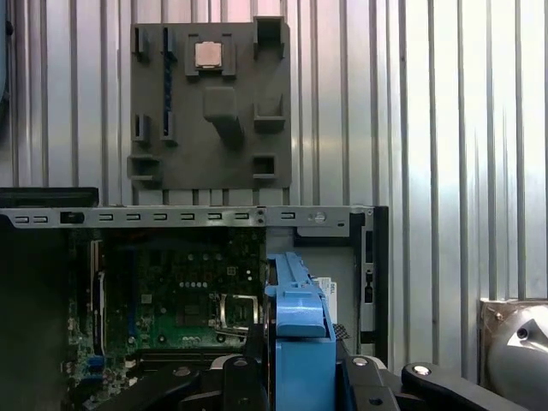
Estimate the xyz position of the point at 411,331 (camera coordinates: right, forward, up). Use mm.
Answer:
(188, 454, -165)

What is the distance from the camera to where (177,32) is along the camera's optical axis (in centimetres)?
44.0

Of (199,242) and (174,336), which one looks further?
(174,336)

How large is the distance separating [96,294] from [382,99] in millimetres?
422

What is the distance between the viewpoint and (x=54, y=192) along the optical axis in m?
0.307

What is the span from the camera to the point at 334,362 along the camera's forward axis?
11.9cm

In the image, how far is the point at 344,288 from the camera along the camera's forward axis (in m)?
0.292

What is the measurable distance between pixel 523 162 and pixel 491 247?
0.125 metres

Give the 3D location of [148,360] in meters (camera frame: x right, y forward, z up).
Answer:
(-0.154, 0.422, -0.188)

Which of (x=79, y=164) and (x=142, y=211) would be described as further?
(x=79, y=164)

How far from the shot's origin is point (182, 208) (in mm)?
275

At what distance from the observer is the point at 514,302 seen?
448 millimetres

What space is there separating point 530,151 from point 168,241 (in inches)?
19.06

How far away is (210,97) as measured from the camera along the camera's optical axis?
0.999 feet

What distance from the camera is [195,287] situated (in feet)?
1.406

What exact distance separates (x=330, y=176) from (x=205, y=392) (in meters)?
0.376
